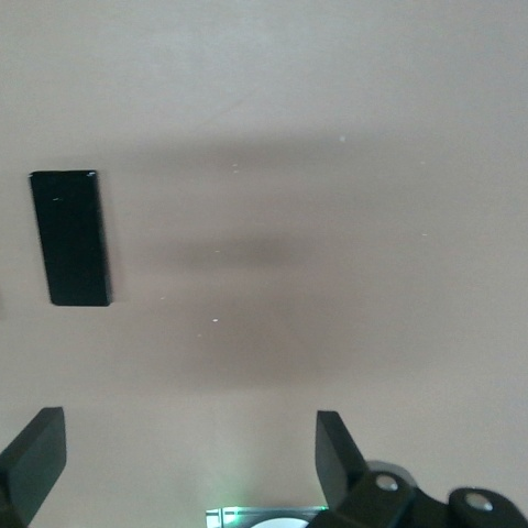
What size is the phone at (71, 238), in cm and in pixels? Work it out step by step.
True size ~ 15.8 cm
Edges: (62, 171), (81, 306)
Apparent size = sqrt((81 - 62)**2 + (306 - 171)**2) = 136 px
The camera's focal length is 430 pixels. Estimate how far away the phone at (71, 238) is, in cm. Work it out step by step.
Depth = focal length * true size / apparent size = 430 * 15.8 / 136 = 50.0 cm
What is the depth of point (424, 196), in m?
0.46
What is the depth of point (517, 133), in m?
0.43
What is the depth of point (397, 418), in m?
0.57
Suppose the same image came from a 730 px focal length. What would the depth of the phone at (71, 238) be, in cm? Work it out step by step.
Depth = focal length * true size / apparent size = 730 * 15.8 / 136 = 84.8 cm
